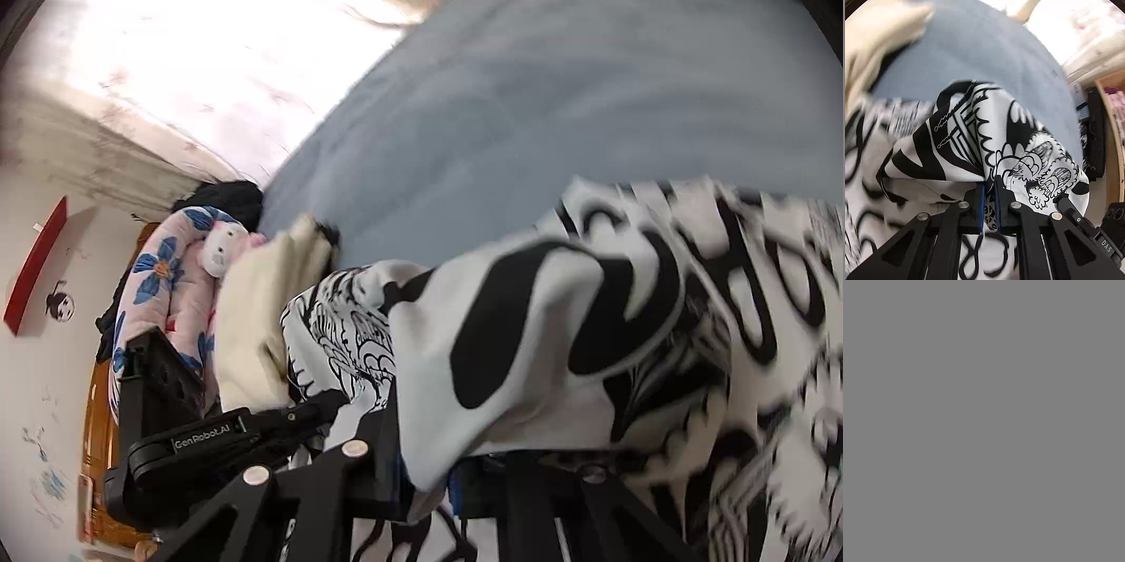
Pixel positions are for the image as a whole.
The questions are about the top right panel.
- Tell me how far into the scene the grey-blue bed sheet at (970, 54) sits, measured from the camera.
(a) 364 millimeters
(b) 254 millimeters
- (b)
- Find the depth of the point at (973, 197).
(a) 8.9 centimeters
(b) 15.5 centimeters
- (a)
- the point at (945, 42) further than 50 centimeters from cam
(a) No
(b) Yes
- (a)
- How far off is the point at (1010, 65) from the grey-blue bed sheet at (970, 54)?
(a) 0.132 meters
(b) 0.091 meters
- (a)
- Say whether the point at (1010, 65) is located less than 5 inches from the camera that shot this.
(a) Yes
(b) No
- (b)
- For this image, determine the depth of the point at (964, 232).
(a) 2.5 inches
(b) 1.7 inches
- (a)
